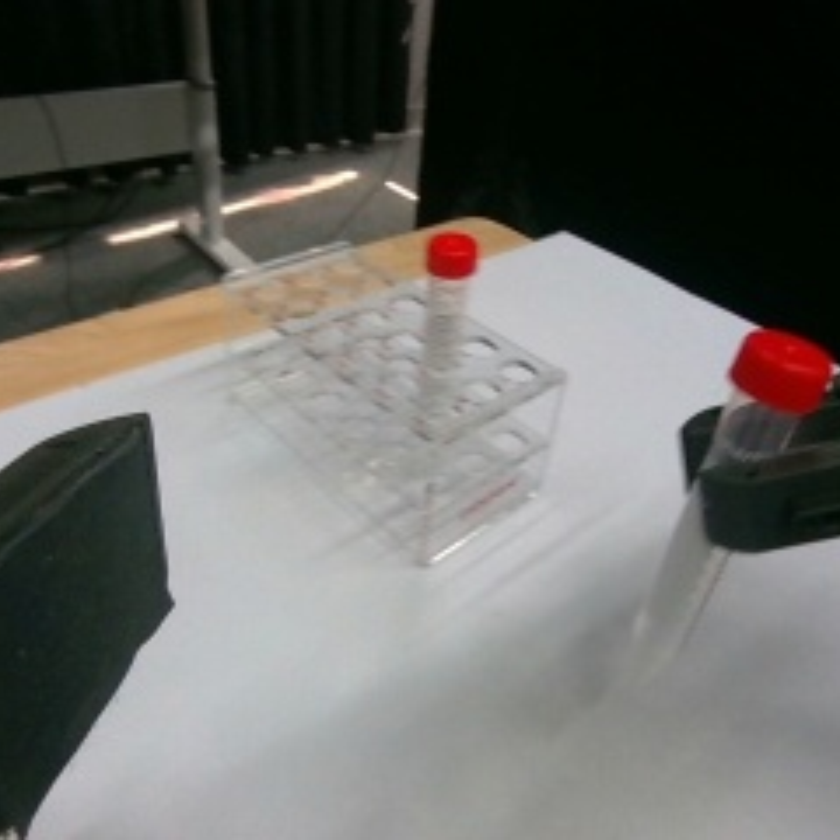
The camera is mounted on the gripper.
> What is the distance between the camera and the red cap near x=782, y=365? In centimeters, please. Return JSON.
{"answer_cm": 16.7}
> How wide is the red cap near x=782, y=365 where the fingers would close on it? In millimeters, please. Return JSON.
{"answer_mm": 20}
